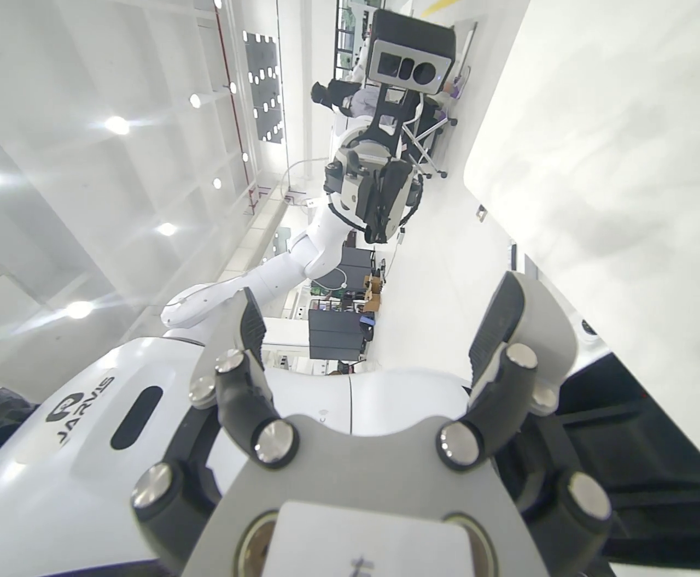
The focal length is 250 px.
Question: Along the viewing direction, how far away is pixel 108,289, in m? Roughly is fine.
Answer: It's roughly 4.03 m from the lens.

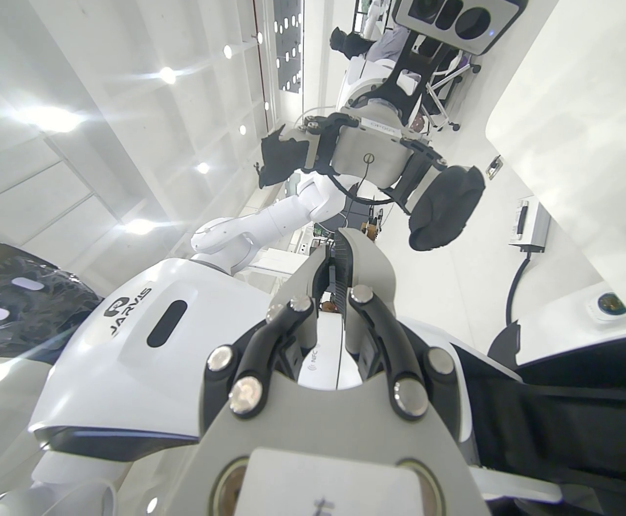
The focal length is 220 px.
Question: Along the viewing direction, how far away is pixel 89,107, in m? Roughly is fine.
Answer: It's roughly 3.42 m from the lens.

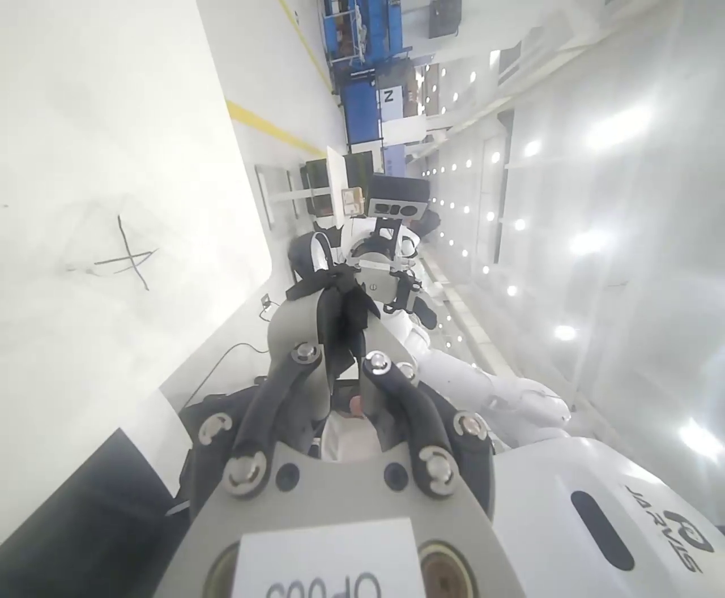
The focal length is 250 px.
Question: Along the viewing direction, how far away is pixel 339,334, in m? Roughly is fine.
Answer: It's roughly 0.12 m from the lens.

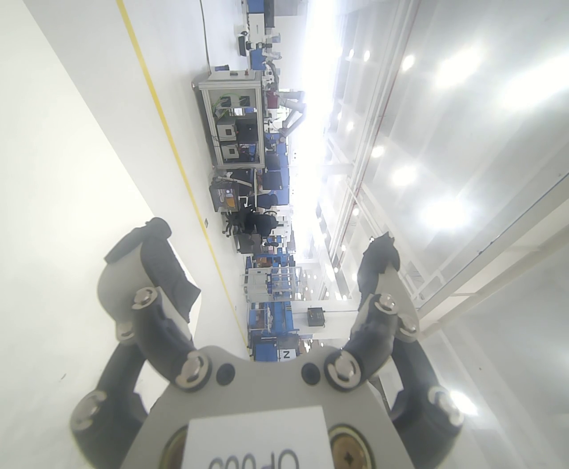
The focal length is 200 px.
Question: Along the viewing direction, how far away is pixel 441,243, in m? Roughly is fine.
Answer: It's roughly 4.86 m from the lens.

